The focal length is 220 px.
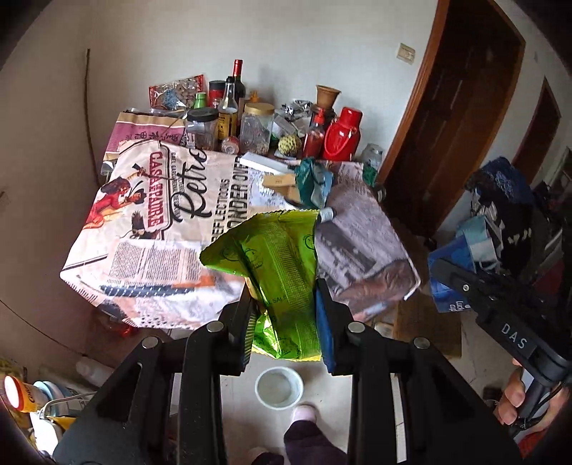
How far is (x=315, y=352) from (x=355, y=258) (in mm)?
345

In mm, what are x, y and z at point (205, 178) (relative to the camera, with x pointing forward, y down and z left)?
(529, -135, 208)

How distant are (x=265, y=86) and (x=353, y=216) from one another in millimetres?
644

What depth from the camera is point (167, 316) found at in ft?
1.255

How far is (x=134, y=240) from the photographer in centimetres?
36.3

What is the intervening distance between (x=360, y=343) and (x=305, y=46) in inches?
37.14

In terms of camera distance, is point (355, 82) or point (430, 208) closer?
point (355, 82)

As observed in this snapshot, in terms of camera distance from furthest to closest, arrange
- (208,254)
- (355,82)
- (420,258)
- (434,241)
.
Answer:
(434,241) → (420,258) → (355,82) → (208,254)

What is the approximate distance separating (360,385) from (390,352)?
0.022m

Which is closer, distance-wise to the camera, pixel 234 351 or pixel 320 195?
pixel 234 351

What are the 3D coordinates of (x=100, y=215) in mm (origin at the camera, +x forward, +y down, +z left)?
(380, -36, 440)

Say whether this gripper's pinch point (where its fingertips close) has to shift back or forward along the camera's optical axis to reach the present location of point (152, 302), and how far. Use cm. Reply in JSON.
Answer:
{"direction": "forward", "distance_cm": 19.9}

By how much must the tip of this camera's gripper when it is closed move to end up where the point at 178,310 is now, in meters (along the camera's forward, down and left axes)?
(0.228, 0.114, 0.202)

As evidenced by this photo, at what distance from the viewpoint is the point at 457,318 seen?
2.158 ft

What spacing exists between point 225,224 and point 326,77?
751mm

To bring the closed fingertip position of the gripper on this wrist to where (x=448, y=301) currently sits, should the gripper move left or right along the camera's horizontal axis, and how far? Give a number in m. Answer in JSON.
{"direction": "right", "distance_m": 0.136}

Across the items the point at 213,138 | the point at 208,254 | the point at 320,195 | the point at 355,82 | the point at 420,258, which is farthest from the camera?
the point at 420,258

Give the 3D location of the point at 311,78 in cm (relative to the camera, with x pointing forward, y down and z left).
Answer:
(73.8, -62.3, -10.4)

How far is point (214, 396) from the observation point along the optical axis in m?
0.046

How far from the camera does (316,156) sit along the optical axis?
27.12 inches

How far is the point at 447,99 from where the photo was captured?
1.154m

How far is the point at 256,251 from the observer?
0.351 ft

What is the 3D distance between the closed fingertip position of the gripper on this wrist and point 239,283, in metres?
0.240

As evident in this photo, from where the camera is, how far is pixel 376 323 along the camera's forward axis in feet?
3.022

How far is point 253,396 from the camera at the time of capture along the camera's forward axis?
0.755 metres

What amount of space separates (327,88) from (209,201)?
0.521 m

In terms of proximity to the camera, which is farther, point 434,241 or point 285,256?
point 434,241
